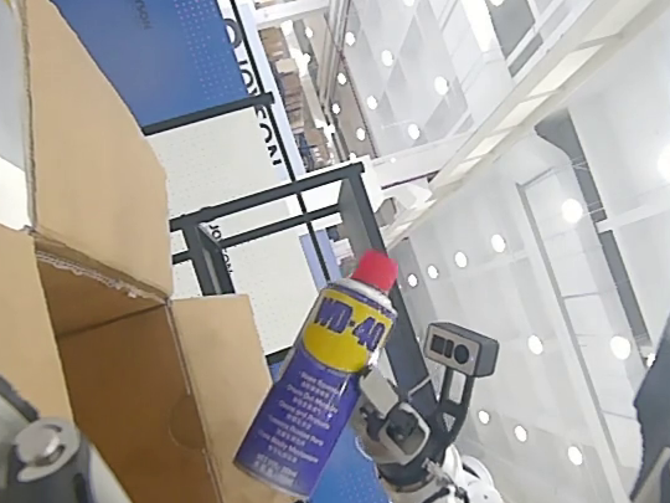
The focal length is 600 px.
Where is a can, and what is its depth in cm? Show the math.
Location: (314, 389)
Edge pixels: (269, 485), (381, 252)
Size in pixels = √((381 - 269)² + (485 - 252)²) = 259 px
Real size ≈ 19.7 cm
Distance from the camera = focal length · real size / size in pixels = 600 · 19.7 / 259 = 45.6 cm
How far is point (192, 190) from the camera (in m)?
3.22
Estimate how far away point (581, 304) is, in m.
6.52
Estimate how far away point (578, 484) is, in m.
6.78
